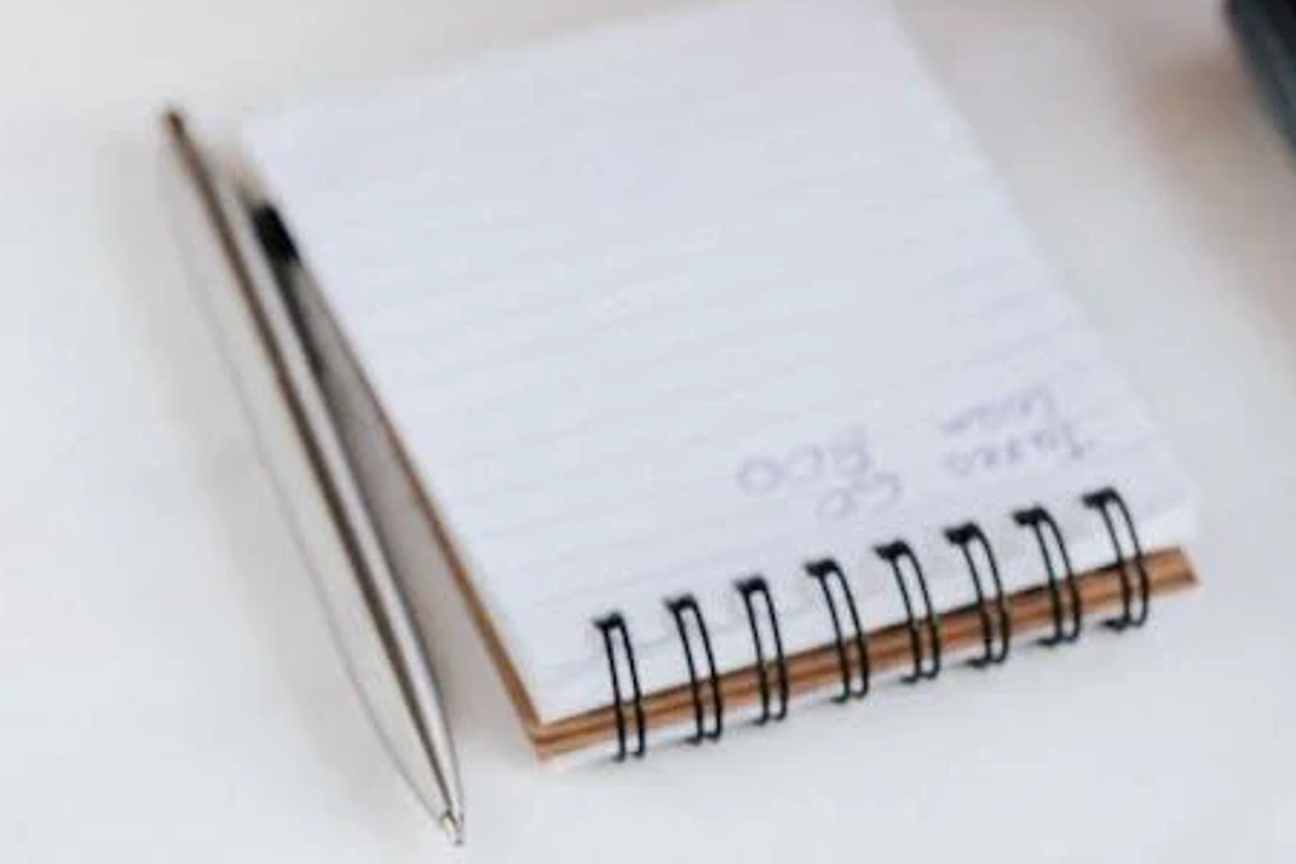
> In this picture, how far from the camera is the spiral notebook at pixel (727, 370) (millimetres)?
About 660 millimetres
